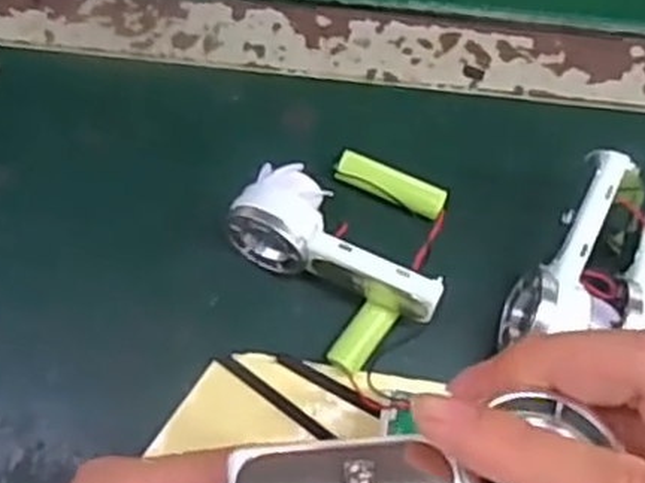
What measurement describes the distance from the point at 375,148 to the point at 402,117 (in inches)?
0.88

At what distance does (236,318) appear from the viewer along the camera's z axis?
1.266 feet

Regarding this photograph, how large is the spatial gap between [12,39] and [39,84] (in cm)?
3.4

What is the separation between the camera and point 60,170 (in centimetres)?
40.2

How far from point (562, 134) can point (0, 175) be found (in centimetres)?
26.9

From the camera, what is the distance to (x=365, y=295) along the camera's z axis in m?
0.39

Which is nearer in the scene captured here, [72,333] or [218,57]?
[72,333]

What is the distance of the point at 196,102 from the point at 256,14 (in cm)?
6.0

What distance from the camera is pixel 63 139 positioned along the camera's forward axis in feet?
1.33

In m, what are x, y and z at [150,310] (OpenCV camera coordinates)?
(-0.077, 0.030, 0.385)

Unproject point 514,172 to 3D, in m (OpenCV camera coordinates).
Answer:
(0.089, -0.034, 0.423)

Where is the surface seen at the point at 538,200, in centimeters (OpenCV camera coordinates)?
(9.9, -2.1, 42.1)

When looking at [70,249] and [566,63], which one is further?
[566,63]

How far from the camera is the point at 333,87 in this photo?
426 mm

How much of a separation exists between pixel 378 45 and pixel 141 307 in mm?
176

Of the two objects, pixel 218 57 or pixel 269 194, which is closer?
pixel 269 194

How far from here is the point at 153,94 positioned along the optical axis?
414mm

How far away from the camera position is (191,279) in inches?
15.39

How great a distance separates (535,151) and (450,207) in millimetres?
54

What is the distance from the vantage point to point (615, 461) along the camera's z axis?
0.21 metres

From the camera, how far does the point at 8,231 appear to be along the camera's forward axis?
39.0 cm
